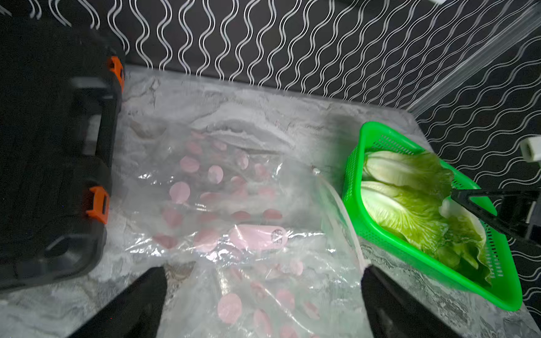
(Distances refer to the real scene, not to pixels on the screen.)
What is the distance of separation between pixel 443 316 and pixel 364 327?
203 millimetres

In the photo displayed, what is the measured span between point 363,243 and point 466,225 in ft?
0.681

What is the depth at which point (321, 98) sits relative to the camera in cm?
63.7

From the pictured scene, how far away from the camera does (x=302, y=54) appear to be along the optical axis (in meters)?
0.522

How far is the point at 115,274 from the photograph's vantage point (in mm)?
273

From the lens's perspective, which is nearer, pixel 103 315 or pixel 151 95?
pixel 103 315

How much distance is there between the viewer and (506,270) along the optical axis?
1.421 feet

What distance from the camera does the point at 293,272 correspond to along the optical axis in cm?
36.2

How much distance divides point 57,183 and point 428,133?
1016 millimetres

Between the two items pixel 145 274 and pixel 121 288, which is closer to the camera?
pixel 145 274

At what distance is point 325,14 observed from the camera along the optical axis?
45.1 centimetres

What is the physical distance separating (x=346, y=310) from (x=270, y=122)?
380mm

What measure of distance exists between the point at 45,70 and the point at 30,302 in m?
0.276

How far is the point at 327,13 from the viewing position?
44.8 centimetres

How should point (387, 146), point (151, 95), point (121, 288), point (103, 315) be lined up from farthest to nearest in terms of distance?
point (387, 146), point (151, 95), point (121, 288), point (103, 315)

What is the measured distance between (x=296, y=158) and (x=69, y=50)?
42.7 centimetres

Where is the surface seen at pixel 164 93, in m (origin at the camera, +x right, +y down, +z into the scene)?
(-0.219, -0.147, 0.419)

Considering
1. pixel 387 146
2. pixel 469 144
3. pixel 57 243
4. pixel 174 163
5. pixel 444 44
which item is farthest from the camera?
pixel 469 144

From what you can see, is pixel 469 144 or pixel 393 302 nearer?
pixel 393 302

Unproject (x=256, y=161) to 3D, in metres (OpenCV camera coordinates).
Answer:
(-0.029, -0.016, 0.431)

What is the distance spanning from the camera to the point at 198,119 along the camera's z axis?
424mm

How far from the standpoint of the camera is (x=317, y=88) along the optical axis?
63.5 centimetres

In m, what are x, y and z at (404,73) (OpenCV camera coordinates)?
(0.425, -0.284, 0.659)
